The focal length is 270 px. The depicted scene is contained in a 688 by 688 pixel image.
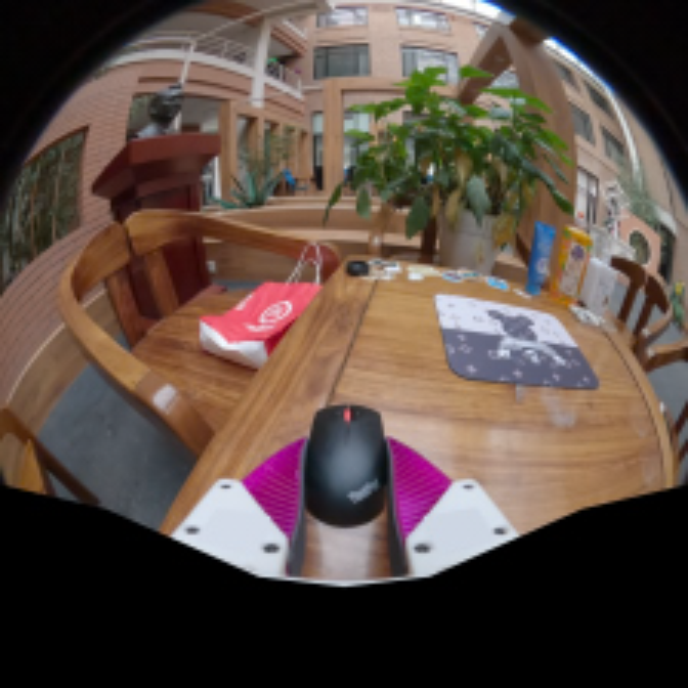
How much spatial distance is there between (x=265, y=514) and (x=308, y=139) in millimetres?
8335

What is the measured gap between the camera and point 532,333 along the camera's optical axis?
0.34m

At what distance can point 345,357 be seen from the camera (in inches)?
11.66

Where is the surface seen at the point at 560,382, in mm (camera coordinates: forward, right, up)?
(251, 271, -49)

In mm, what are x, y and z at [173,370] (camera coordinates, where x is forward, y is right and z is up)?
(529, -395, -62)

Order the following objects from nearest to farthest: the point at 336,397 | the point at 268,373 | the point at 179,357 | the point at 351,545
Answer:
the point at 351,545 → the point at 336,397 → the point at 268,373 → the point at 179,357

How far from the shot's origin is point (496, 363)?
283 millimetres

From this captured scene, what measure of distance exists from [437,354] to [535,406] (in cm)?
13.4

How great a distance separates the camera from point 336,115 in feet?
10.77

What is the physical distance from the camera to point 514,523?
13.3 cm

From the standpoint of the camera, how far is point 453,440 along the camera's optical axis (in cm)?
20.6

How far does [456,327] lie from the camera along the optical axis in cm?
34.6

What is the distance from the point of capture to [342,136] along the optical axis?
11.621 feet

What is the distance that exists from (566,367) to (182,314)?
0.96m

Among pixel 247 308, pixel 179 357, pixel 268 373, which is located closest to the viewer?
pixel 268 373

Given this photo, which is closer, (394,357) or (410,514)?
(410,514)

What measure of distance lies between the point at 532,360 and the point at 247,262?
1845mm

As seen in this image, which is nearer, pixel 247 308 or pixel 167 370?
pixel 167 370

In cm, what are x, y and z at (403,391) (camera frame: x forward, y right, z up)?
(25.6, 5.8, -4.7)

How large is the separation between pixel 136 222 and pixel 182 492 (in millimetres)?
790

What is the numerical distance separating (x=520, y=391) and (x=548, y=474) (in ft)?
0.36

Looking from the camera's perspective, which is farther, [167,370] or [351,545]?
[167,370]

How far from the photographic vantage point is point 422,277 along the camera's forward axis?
1.607 ft
